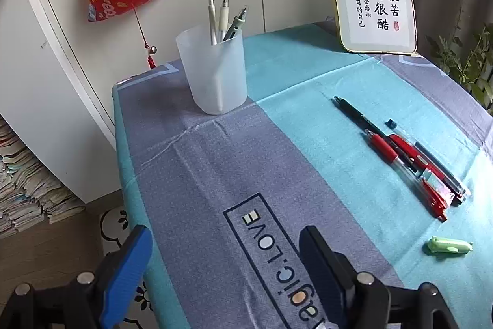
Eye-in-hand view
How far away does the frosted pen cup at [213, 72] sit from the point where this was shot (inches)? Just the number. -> 9.8
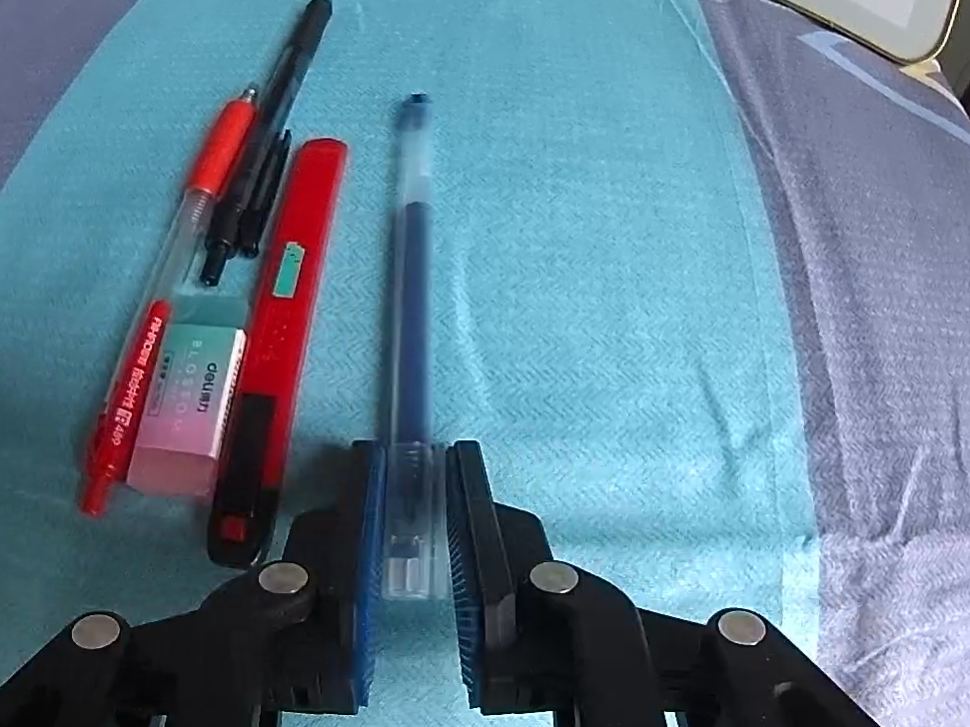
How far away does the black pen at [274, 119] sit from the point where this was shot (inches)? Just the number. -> 7.0
